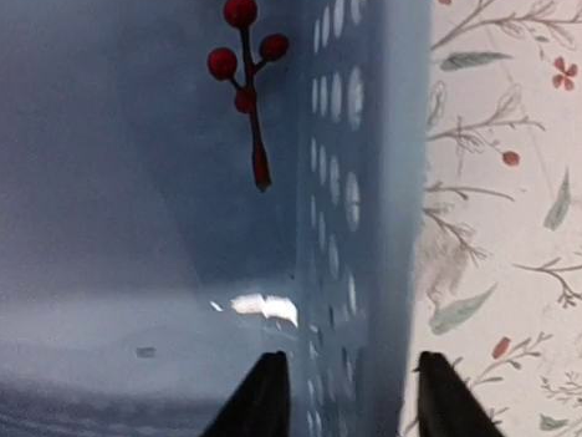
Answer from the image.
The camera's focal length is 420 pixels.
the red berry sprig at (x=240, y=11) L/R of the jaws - Left.
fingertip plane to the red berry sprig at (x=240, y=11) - 6.5 centimetres.
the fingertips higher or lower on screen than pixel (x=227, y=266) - Lower.
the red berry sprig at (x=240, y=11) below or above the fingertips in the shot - Above.
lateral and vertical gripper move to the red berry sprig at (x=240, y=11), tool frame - 3.4 centimetres left / 7.5 centimetres up.
